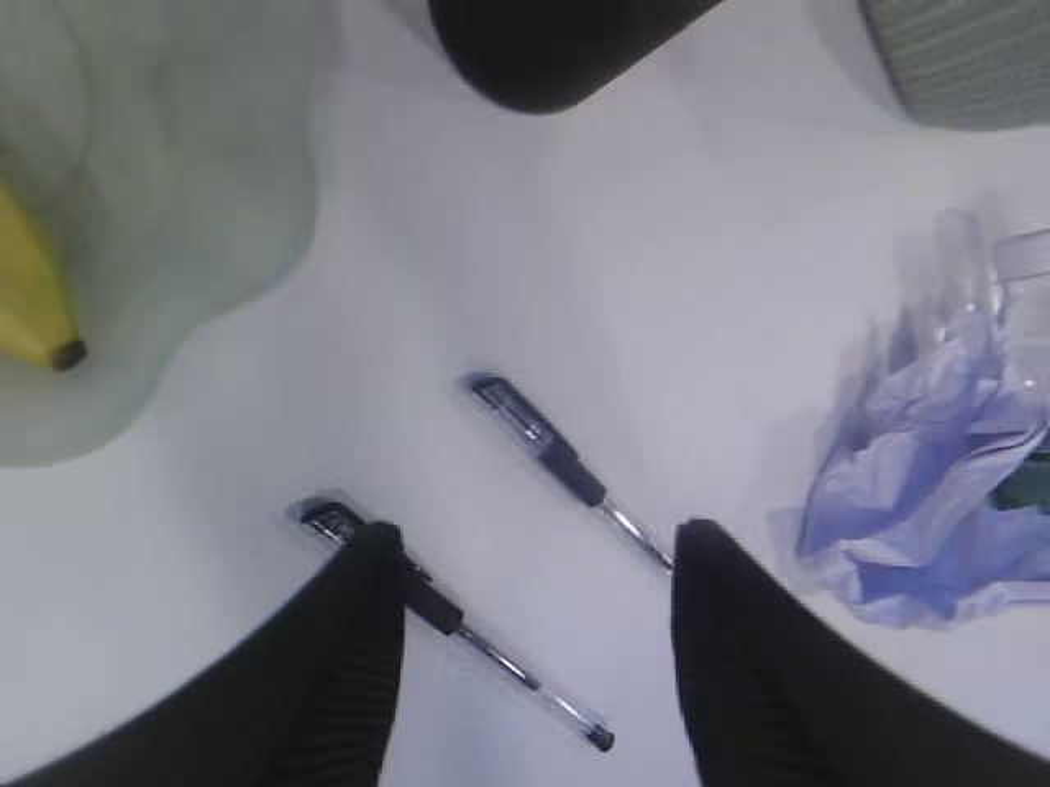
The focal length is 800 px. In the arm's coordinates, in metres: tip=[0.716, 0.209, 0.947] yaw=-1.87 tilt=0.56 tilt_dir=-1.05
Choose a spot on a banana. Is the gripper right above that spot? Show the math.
Banana: pixel (38, 323)
Going straight down, the gripper lands at: (338, 469)
Error right in the image ≈ -0.085 m
Error up in the image ≈ 0.044 m
Image right, in the arm's axes = (cos(yaw), sin(yaw)) = (cos(-1.87), sin(-1.87)) = (-0.295, -0.956)
Image up, in the arm's axes = (-sin(yaw), cos(yaw)) = (0.956, -0.295)
Move = error right × image right + error up × image up = -0.085 × (-0.295, -0.956) + 0.044 × (0.956, -0.295) = (0.067, 0.068) m
Goal = tip + move = (0.716, 0.209) + (0.067, 0.068) = (0.783, 0.277) m
Distance to move = √(0.067² + 0.068²) = 0.095 m
Lined up (within 0.02 m)? 0.095 ≥ 0.02, so no
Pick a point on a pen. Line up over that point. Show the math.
Pen: pixel (325, 517)
Going straight down, the gripper lands at: (338, 469)
Error right in the image ≈ -0.005 m
Error up in the image ≈ -0.015 m
Image right, in the arm's axes = (cos(yaw), sin(yaw)) = (cos(-1.87), sin(-1.87)) = (-0.295, -0.956)
Image up, in the arm's axes = (-sin(yaw), cos(yaw)) = (0.956, -0.295)
Move = error right × image right + error up × image up = -0.005 × (-0.295, -0.956) + (-0.015) × (0.956, -0.295) = (-0.013, 0.009) m
Goal = tip + move = (0.716, 0.209) + (-0.013, 0.009) = (0.703, 0.218) m
Distance to move = √((-0.013)² + 0.009²) = 0.016 m
Lined up to begin with (within 0.02 m)? 0.016 < 0.02, so yes
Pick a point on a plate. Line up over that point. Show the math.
Plate: pixel (155, 115)
Going straight down, the gripper lands at: (338, 469)
Error right in the image ≈ -0.059 m
Error up in the image ≈ 0.111 m
Image right, in the arm's axes = (cos(yaw), sin(yaw)) = (cos(-1.87), sin(-1.87)) = (-0.295, -0.956)
Image up, in the arm's axes = (-sin(yaw), cos(yaw)) = (0.956, -0.295)
Move = error right × image right + error up × image up = -0.059 × (-0.295, -0.956) + 0.111 × (0.956, -0.295) = (0.124, 0.024) m
Goal = tip + move = (0.716, 0.209) + (0.124, 0.024) = (0.840, 0.233) m
Distance to move = √(0.124² + 0.024²) = 0.126 m
Lined up to begin with (within 0.02 m)? 0.126 ≥ 0.02, so no
